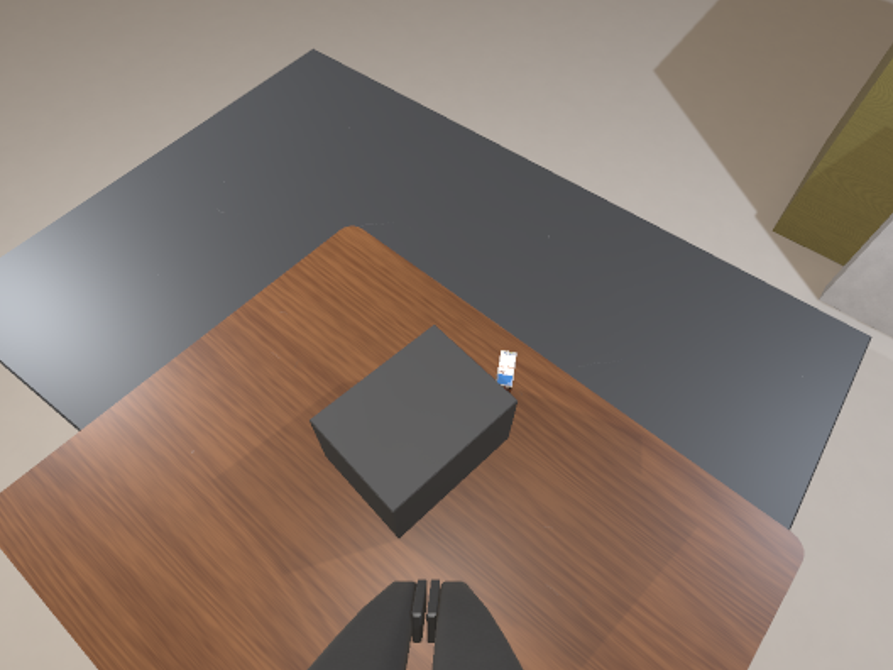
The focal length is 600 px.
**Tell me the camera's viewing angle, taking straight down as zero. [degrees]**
32°

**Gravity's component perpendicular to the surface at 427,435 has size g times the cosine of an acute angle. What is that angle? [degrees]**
0°

